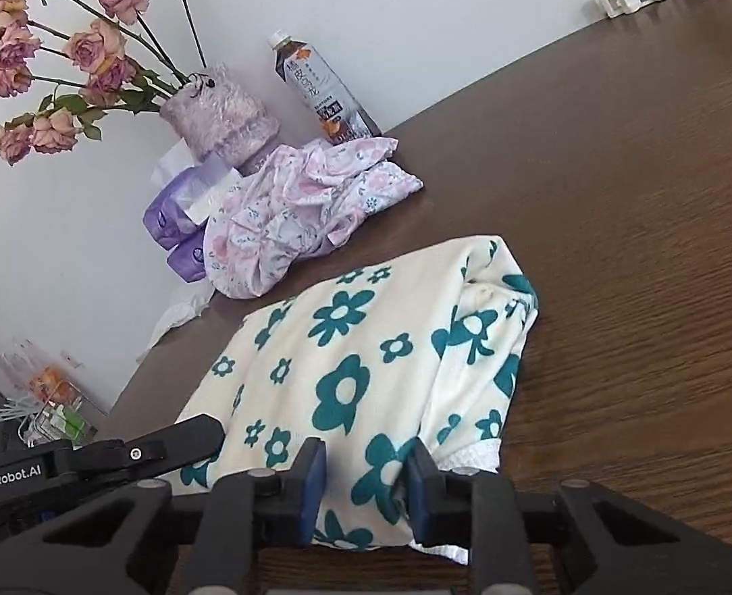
The z-distance from the camera to the spot at (382, 208) is 17.3 in.
Of the teal-flowered garment at (363, 359) and the spot at (42, 258), the lower depth value goes to the teal-flowered garment at (363, 359).
As the crow flies, the spot at (556, 335) to the teal-flowered garment at (363, 359) is 3.7 in.
